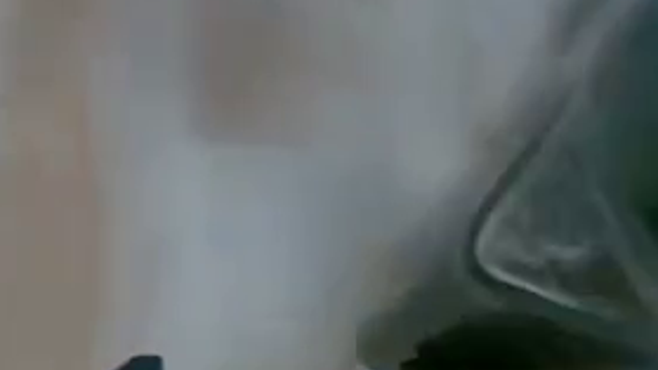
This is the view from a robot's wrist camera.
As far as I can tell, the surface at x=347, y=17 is 17 centimetres from the camera.
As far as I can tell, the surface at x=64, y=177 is 15 centimetres from the camera.
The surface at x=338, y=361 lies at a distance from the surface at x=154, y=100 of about 7 centimetres.
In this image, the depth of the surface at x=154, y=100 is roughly 16 centimetres.
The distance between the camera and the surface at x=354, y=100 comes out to 17 centimetres.
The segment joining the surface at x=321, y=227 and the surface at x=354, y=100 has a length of 3 centimetres.
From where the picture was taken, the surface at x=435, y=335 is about 15 centimetres away.
